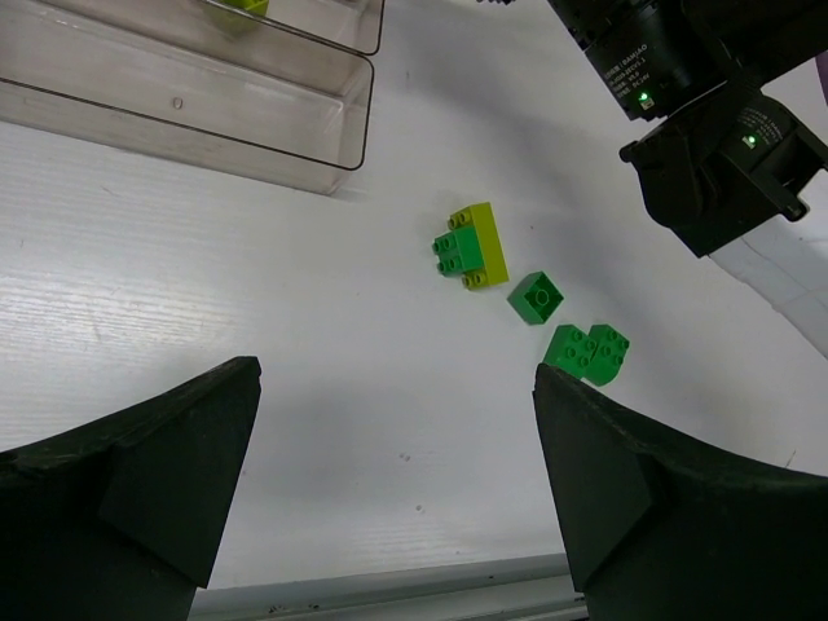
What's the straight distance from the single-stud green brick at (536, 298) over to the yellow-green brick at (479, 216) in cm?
8.4 cm.
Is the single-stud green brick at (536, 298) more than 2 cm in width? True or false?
True.
